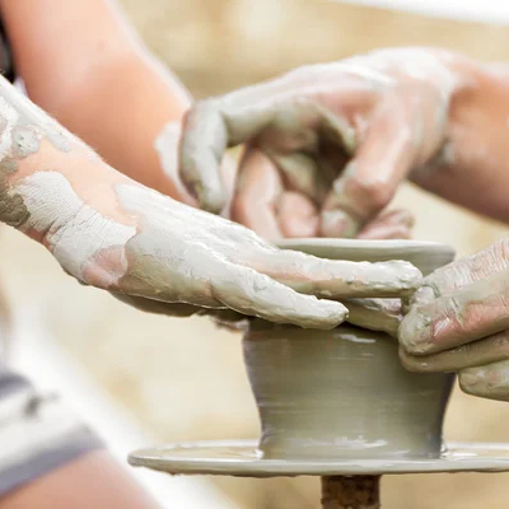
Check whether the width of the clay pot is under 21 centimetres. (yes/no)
Yes
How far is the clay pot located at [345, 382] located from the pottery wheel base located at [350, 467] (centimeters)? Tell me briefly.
About 8.0 centimetres, straight-line.
